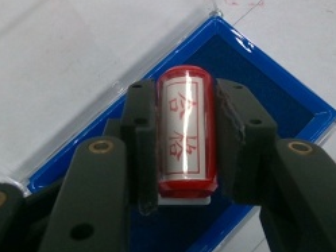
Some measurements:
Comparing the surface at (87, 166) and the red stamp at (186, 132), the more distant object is the red stamp at (186, 132).
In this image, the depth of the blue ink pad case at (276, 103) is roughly 5.8 in.
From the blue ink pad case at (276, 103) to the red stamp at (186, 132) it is 2.5 in.
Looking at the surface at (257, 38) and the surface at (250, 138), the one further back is the surface at (257, 38).
